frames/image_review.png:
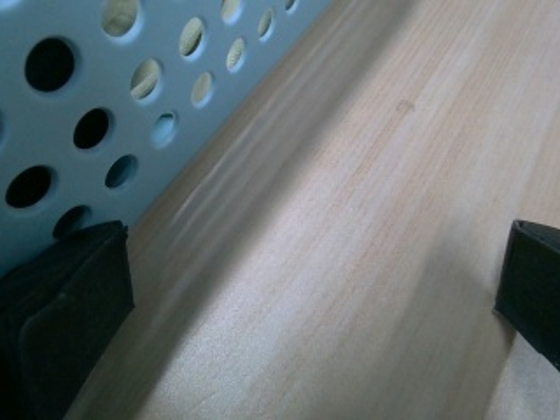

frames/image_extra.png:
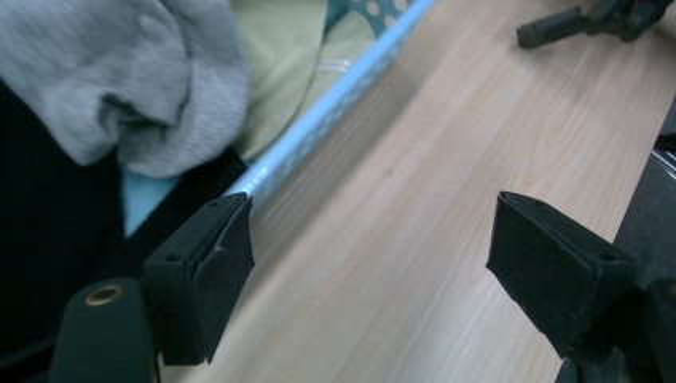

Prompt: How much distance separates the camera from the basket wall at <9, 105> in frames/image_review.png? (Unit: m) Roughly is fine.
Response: 0.05 m

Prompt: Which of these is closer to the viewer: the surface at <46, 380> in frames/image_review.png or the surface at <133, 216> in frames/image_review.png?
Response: The surface at <46, 380> in frames/image_review.png

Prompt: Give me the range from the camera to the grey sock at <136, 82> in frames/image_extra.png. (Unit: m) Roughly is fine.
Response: 0.16 m

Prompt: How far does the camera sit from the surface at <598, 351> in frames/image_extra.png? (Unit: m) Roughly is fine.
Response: 0.07 m

